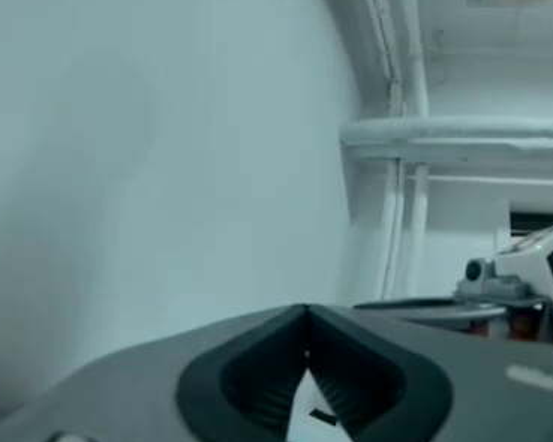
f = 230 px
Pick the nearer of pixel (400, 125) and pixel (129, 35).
Pixel (129, 35) is closer.
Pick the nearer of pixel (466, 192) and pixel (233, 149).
Pixel (233, 149) is closer.
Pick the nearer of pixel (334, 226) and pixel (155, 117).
Pixel (155, 117) is closer.
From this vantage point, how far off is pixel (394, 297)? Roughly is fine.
143 cm, roughly.
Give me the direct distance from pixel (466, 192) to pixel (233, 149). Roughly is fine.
Approximately 176 cm.
